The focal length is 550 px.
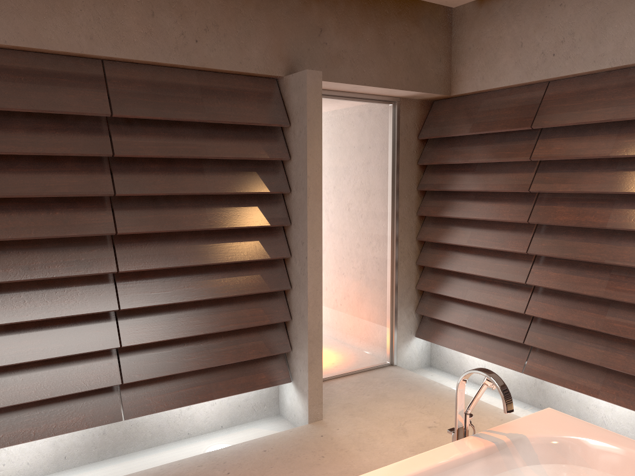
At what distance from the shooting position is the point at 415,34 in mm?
3723

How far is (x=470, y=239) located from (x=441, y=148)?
714 millimetres

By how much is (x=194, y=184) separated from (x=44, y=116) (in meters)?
0.77

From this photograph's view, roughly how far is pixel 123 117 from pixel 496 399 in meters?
2.92

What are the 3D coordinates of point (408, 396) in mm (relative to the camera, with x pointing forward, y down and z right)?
(3608, 1034, 590)

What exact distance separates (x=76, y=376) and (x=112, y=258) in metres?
0.60

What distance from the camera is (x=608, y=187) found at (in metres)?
2.96

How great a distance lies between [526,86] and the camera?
3.51 meters

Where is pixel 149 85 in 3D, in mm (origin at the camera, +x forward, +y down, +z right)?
(2822, -776, -856)

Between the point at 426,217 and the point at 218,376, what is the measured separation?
6.59ft

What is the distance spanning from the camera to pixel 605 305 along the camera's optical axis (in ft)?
10.1

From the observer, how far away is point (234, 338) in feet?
10.4

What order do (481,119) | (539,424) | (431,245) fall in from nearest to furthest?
(539,424), (481,119), (431,245)

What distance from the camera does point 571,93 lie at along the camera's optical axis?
10.5 ft

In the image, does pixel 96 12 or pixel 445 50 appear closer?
pixel 96 12

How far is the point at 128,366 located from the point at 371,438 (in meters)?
1.34

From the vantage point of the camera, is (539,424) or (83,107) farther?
(83,107)

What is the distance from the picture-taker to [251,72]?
3103mm

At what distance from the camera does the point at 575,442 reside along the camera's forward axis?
1.94 metres

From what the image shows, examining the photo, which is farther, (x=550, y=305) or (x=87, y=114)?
(x=550, y=305)

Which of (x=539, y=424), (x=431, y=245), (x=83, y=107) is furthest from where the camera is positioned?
(x=431, y=245)

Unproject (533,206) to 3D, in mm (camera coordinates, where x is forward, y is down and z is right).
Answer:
(3400, -192, 1324)

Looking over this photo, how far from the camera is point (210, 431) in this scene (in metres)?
3.26
